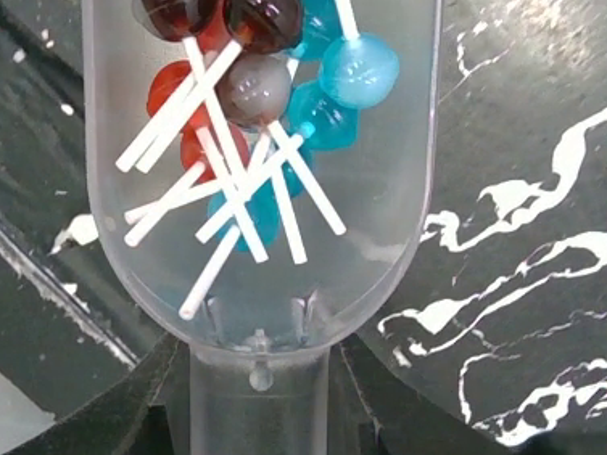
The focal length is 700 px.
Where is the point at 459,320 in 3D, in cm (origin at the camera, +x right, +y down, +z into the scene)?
(6.9, 4.2, 31.5)

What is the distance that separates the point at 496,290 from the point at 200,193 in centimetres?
22.2

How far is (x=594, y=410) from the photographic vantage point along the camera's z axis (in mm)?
336

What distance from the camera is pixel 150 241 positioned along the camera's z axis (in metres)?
0.11

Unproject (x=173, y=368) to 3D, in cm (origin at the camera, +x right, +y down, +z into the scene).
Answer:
(-2.1, 2.3, 11.1)

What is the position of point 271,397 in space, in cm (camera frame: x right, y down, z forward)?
(-0.5, 2.8, 11.5)

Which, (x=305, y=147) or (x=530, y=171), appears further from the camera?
(x=530, y=171)

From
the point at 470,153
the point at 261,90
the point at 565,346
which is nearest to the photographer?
the point at 261,90

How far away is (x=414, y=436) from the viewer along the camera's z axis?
8.4 cm

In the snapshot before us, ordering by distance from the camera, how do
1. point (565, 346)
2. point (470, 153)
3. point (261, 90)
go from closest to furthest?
point (261, 90)
point (470, 153)
point (565, 346)

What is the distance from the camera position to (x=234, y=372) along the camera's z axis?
0.12 meters

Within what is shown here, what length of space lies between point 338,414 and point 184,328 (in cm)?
3.2

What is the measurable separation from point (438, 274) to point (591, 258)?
65 millimetres

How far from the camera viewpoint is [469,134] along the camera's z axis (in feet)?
0.91

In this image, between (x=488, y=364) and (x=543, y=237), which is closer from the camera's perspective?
(x=543, y=237)

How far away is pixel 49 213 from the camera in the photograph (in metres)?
0.29

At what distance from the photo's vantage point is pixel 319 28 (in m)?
0.12

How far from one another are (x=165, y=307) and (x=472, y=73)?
0.19 m

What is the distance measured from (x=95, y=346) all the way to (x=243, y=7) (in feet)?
0.81

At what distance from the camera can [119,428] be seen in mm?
86

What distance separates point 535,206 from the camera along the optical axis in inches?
11.47

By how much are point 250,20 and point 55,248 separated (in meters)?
0.22

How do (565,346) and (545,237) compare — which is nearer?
(545,237)
